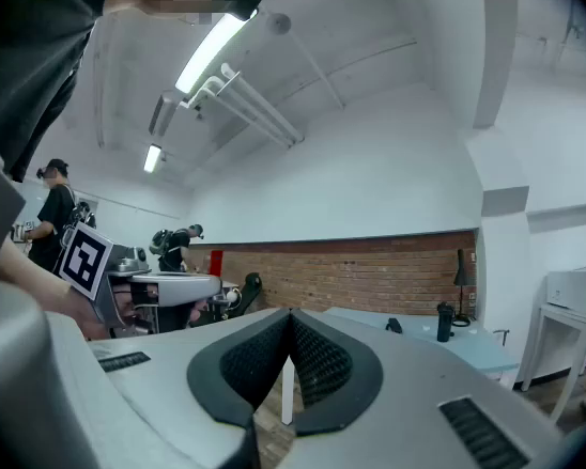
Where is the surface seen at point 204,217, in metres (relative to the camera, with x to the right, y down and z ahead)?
(-2.071, -0.385, 3.511)

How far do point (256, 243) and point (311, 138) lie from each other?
163.2 cm

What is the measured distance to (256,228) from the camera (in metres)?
2.262

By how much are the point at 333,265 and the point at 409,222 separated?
0.825 m

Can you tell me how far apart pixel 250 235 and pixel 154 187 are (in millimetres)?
3708

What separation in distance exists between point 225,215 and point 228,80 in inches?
85.86

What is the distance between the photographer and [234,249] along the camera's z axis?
107.76 inches

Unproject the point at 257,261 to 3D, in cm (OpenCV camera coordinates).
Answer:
(-52.2, 39.4, 232.8)

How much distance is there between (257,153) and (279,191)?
1130 mm

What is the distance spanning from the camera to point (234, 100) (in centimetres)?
158.7

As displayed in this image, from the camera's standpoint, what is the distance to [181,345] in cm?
5.9

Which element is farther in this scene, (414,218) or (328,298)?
(328,298)

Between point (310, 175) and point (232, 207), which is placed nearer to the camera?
point (310, 175)

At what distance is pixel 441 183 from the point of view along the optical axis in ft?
3.290

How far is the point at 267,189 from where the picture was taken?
2265 mm

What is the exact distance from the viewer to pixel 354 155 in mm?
1530

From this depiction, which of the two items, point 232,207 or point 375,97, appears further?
point 232,207

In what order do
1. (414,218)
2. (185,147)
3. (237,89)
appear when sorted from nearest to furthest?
(414,218) → (237,89) → (185,147)

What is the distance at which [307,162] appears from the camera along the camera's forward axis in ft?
6.252

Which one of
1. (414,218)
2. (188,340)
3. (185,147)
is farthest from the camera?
(185,147)

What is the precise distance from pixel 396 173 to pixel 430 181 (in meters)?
0.304

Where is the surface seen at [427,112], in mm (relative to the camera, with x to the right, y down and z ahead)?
(1345, -1191, 1078)

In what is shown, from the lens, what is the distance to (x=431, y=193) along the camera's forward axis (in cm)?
104.8
